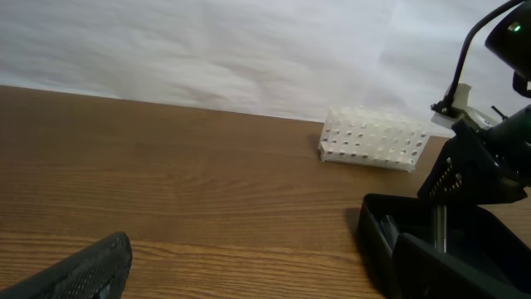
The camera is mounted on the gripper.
how big is the rack lengthwise
Answer:
About 7.3 inches
the rack broader than 5 inches
(Y/N)
Answer:
N
Okay, the tray versus the rack: which one's closer to the camera?
Answer:
The tray
Measure how far the rack at (374, 139) and the held tube at (438, 226) are from each other.
Answer:
About 7.7 inches
